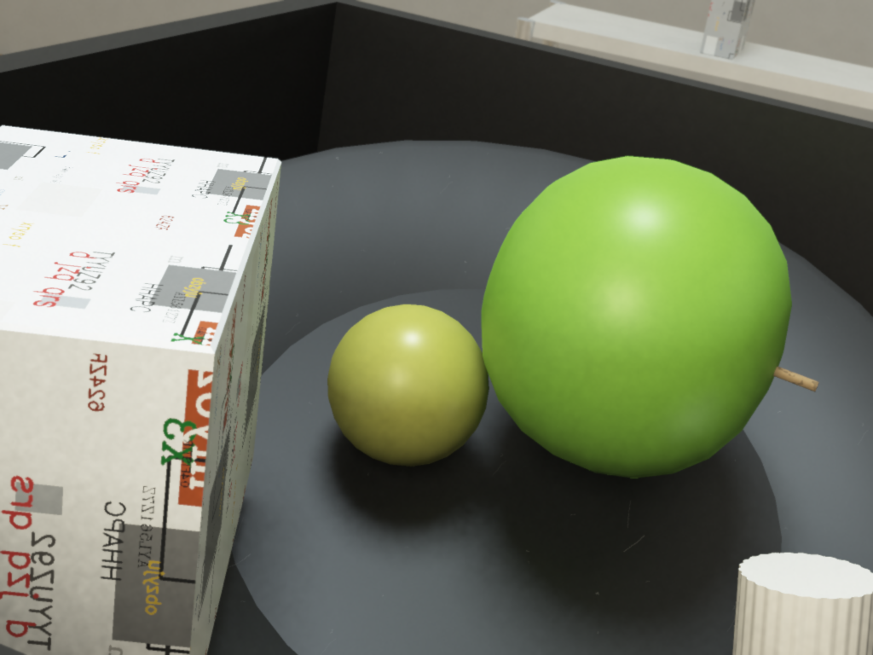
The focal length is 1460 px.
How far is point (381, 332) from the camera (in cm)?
34.7
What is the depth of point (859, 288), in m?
0.48
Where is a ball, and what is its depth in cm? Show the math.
Position in the image: (407, 385)
Opposite edges: (386, 308), (429, 462)
Size in the image = √((429 - 386)² + (462 - 308)²) = 160 px
Actual size ≈ 3.9 cm
Distance = focal length · actual size / size in the image = 1460 · 3.9 / 160 = 35.6 cm
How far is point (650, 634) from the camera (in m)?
0.34
